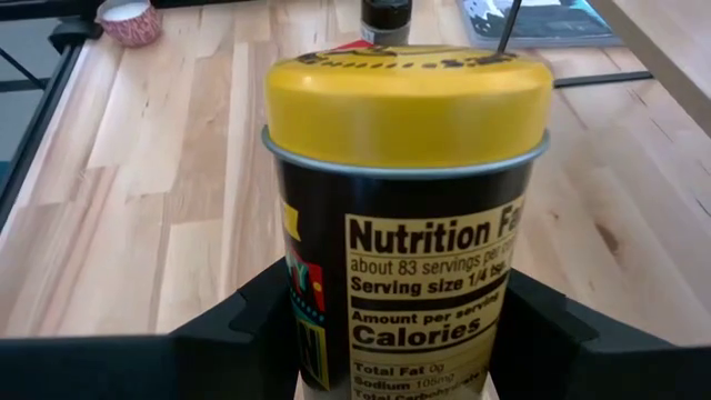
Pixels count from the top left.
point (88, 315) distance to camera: 26.2 cm
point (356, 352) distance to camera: 6.6 cm
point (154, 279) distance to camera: 27.7 cm
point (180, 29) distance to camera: 45.7 cm
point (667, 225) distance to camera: 30.0 cm
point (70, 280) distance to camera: 27.6 cm
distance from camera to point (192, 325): 6.2 cm
